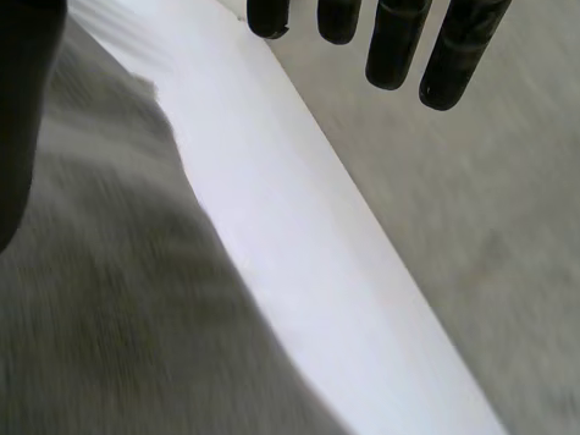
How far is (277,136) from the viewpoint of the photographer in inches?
23.48

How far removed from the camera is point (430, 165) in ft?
2.274

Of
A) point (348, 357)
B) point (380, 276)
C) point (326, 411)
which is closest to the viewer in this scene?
point (326, 411)

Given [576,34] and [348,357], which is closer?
[348,357]

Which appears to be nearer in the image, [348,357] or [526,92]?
[348,357]

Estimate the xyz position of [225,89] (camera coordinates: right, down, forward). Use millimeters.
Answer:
(-75, -148, 548)

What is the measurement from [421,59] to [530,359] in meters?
0.433

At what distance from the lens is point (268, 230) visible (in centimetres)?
41.1

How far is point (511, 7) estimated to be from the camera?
0.661 metres

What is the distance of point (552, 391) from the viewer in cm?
56.7

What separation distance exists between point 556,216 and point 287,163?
325mm

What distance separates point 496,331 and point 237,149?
39.1 cm

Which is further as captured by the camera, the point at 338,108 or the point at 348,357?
the point at 338,108

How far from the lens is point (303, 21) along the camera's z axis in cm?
87.9

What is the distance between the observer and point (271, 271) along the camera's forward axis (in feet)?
1.224

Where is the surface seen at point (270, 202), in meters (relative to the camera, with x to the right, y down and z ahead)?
(-0.019, -0.014, 0.451)

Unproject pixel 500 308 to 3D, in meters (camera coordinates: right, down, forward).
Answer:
(0.255, 0.111, 0.612)

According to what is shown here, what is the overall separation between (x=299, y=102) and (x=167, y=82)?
0.405 m

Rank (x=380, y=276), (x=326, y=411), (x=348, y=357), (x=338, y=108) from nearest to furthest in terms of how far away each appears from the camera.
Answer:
(x=326, y=411)
(x=348, y=357)
(x=380, y=276)
(x=338, y=108)

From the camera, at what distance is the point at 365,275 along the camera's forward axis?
534 millimetres

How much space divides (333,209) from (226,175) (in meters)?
0.205

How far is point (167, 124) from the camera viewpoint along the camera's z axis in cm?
38.1

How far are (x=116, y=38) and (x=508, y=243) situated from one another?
509 mm
